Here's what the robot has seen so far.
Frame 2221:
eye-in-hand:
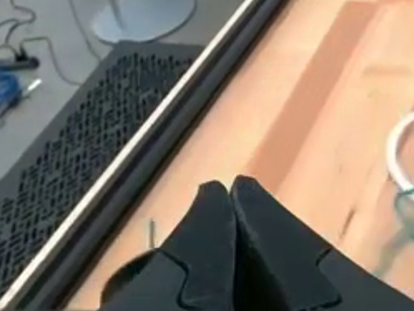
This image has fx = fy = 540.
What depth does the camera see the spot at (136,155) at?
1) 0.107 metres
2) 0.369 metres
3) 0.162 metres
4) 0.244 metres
2
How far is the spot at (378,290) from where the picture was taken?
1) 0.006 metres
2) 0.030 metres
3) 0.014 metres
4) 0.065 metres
4
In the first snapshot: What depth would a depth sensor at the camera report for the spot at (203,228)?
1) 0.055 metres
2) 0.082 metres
2
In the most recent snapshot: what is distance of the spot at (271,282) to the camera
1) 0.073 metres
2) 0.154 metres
1
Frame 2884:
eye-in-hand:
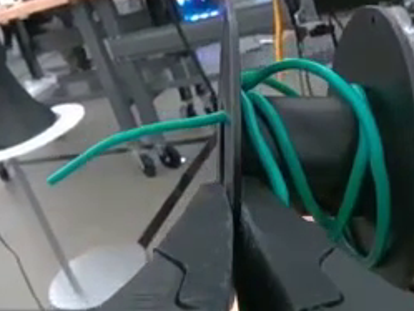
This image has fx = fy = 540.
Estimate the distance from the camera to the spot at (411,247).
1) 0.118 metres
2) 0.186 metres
1
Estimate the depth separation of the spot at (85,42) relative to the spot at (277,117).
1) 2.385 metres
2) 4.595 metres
1
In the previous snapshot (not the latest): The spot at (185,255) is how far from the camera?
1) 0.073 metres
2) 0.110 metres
1
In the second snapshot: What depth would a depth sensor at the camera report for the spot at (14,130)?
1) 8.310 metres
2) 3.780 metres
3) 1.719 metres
3
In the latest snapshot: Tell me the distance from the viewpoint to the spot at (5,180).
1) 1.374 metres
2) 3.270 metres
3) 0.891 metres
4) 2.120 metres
2
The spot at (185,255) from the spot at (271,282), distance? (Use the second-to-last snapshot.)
0.012 metres
